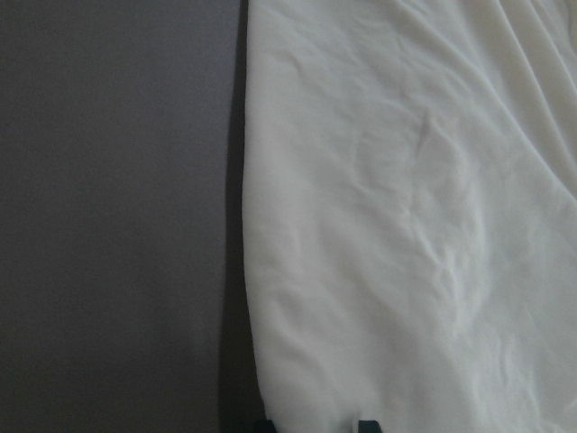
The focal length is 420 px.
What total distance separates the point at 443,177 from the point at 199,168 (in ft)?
0.41

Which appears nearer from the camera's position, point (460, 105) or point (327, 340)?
point (327, 340)

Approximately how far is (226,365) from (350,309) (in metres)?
0.06

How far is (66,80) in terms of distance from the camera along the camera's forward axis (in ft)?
0.49

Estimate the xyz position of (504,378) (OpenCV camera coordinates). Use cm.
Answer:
(10.9, 8.1, 21.3)

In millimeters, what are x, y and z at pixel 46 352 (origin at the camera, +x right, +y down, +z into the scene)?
(-76, 42, 132)

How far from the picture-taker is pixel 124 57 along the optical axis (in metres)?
0.16

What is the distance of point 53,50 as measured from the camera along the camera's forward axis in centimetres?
14.8

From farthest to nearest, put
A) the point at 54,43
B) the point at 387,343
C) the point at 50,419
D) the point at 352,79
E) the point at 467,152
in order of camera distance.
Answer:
1. the point at 467,152
2. the point at 352,79
3. the point at 387,343
4. the point at 54,43
5. the point at 50,419

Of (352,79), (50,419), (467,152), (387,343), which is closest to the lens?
(50,419)

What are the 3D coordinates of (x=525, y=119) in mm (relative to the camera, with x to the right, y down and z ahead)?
(146, -61, 258)

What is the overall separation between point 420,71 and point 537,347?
0.16m

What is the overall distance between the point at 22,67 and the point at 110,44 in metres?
0.03

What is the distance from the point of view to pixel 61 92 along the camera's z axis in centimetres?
14.7

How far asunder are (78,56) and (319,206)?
10.9 cm

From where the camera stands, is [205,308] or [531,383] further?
[531,383]

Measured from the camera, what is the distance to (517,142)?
0.25 meters

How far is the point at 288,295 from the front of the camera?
165 mm

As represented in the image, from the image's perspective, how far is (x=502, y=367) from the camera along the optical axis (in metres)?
0.21

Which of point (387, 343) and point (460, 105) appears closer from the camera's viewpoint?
point (387, 343)

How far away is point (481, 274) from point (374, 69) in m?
0.12

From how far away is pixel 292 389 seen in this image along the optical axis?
0.15 m

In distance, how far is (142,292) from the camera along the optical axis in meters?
0.15
